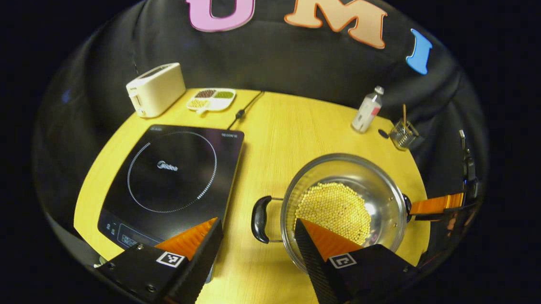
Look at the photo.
Operator: Give me the depth of the steel pot at pixel (381, 183). Measure in centimetres.
Robot: 25.4 centimetres
Operator: Give me the depth of the white toaster at pixel (154, 88). Measure in centimetres.
Robot: 32.9 centimetres
Operator: Give me the depth of point (136, 199). Measure in centimetres.
Robot: 17.2 centimetres
Operator: Give me the depth of the bottle at pixel (367, 109). Measure in centimetres.
Robot: 37.3 centimetres
Operator: Give me the depth of the divided dish at pixel (211, 98). Measure in centimetres.
Robot: 47.1 centimetres
Operator: Give me the depth of the black induction cooktop at pixel (171, 174). Measure in centimetres.
Robot: 22.6 centimetres
Operator: The yellow table at pixel (283, 130) is how far from the camera? Measure in centimetres.
Robot: 40.6 centimetres
